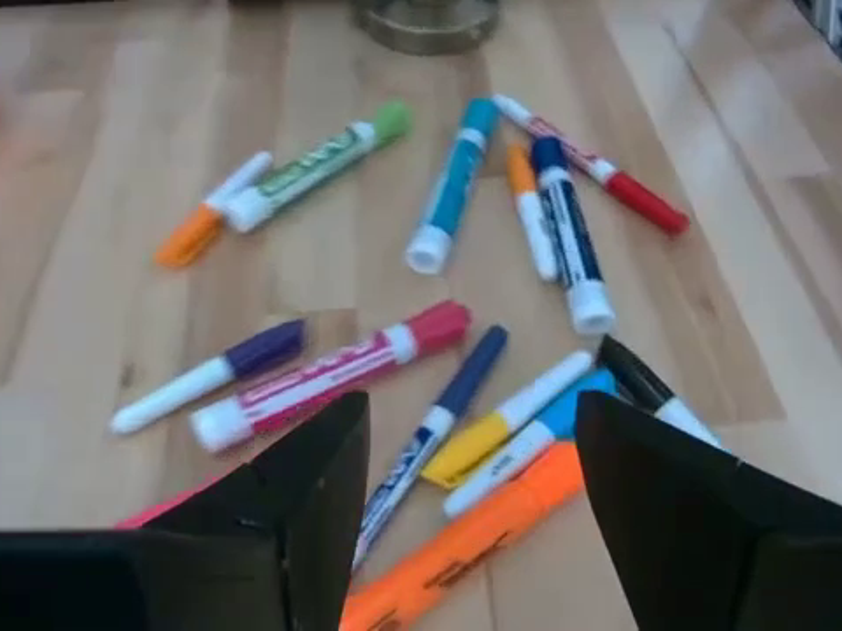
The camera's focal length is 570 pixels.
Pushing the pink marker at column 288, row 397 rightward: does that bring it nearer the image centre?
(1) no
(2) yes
2
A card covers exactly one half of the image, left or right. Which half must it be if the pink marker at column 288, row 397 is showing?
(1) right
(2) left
1
